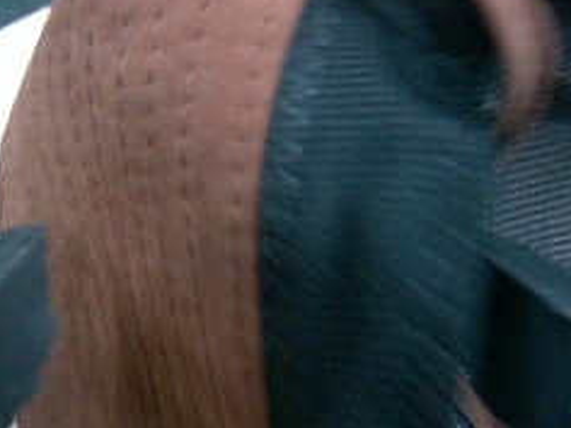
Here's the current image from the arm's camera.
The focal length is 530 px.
Prompt: Roughly how far is the spot at <514, 392> from the spot at <6, 88> in the actual scene?
Options: 30.4 inches | 14.7 inches
Response: 14.7 inches

Prompt: Roughly how far is the spot at <506, 330> from the spot at <32, 22> in the actual scene?
Options: 123.4 inches | 16.9 inches | 63.6 inches | 32.8 inches
Response: 16.9 inches

Prompt: Roughly how far is the spot at <3, 66> from the spot at <557, 392> in the actual scene?
Options: 15.9 inches | 9.4 inches | 26.7 inches
Response: 15.9 inches

Prompt: Say the depth of the spot at <514, 392>.
Options: 1.9 inches | 1.1 inches | 5.6 inches | 3.3 inches
Response: 3.3 inches

Prompt: Let me know whether the spot at <3, 66> is farther from the camera than 20 inches.
Options: No | Yes
Response: No

